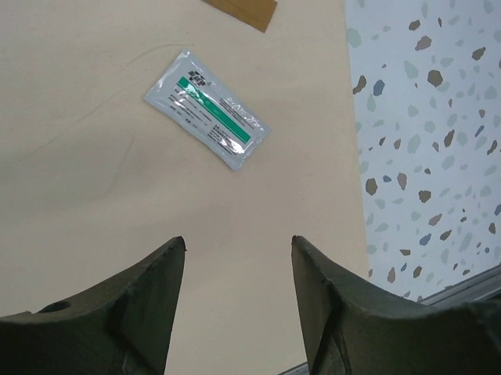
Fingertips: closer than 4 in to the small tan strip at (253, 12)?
no
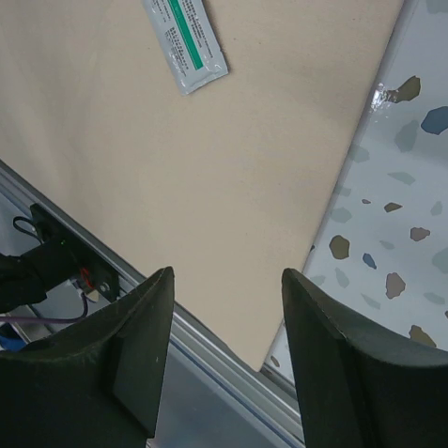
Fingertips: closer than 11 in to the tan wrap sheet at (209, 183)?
yes
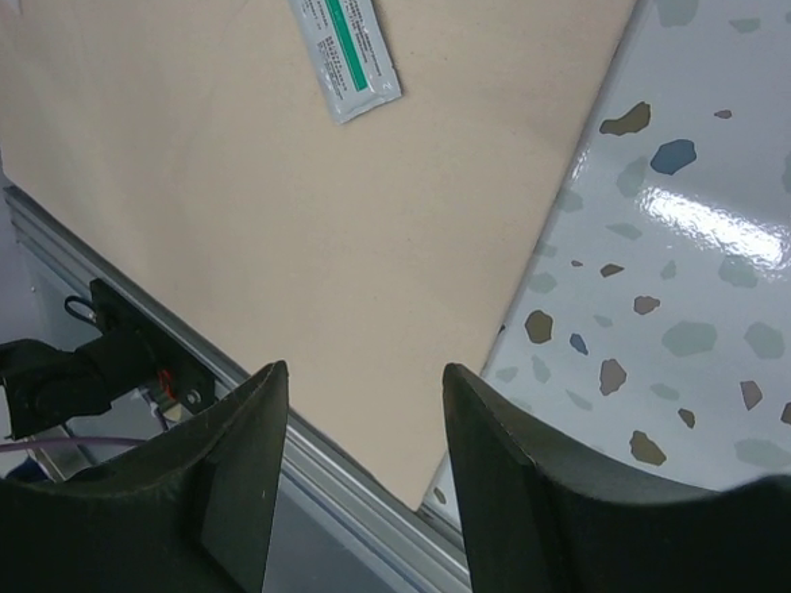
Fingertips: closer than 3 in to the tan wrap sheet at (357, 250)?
no
